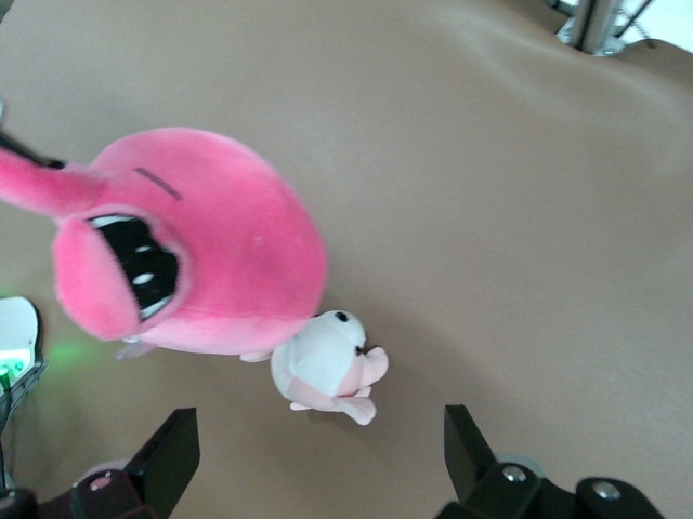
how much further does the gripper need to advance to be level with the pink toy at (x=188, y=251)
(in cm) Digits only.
4.5
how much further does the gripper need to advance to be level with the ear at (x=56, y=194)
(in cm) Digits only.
4.0
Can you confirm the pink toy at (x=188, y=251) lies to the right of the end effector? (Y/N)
N
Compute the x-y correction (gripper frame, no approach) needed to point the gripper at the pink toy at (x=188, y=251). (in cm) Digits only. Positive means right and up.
-6.6, 6.0
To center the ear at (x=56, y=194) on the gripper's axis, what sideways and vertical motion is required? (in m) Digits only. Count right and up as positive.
-0.124, 0.087
